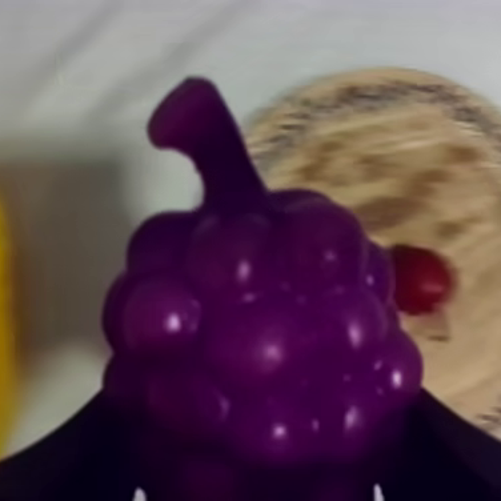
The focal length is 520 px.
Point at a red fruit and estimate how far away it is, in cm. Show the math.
Position in the image: (420, 280)
Edge pixels: (420, 248), (427, 313)
Span in the image = sqrt((427 - 420)**2 + (313 - 248)**2) = 65 px
Real span ~ 5.1 cm
Depth = focal length * real span / span in the image = 520 * 5.1 / 65 = 40.8 cm
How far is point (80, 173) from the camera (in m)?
0.387
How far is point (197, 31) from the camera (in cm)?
39.8
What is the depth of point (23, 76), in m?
0.386
